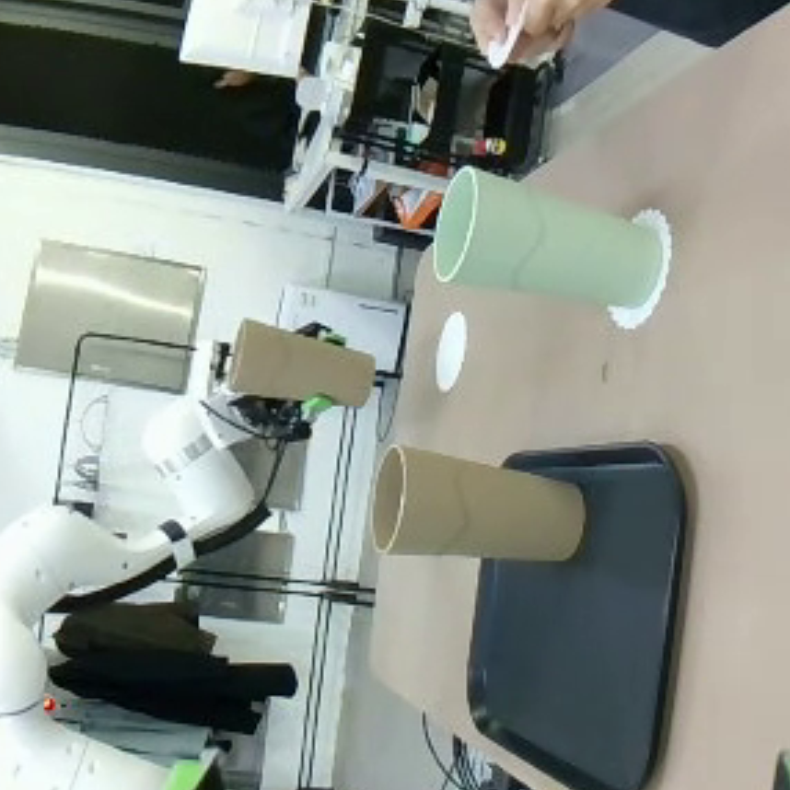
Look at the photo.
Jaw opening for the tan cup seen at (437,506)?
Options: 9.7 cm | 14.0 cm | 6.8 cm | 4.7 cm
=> 6.8 cm
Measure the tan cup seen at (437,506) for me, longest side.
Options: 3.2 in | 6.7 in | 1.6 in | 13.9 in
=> 6.7 in
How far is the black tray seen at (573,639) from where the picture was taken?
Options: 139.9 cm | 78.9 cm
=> 78.9 cm
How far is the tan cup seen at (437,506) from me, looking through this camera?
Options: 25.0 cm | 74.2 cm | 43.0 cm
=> 74.2 cm
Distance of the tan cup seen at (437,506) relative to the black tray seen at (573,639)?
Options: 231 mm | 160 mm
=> 160 mm
